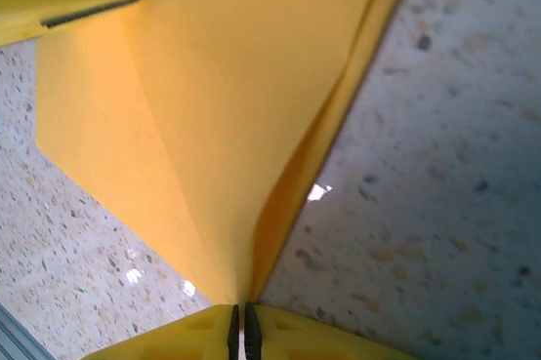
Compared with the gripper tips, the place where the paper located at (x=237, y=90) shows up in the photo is higher.
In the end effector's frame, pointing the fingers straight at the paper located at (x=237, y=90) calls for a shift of 2 mm to the left and 55 mm up.
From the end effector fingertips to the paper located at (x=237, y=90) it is 56 mm.
